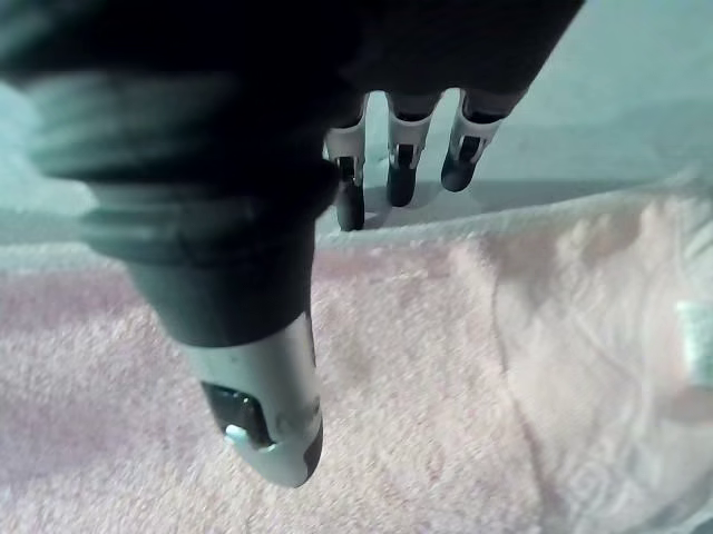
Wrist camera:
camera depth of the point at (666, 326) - 0.197 m
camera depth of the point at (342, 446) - 0.170 m
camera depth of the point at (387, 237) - 0.167 m
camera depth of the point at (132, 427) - 0.165 m
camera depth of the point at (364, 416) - 0.170 m
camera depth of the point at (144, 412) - 0.165 m
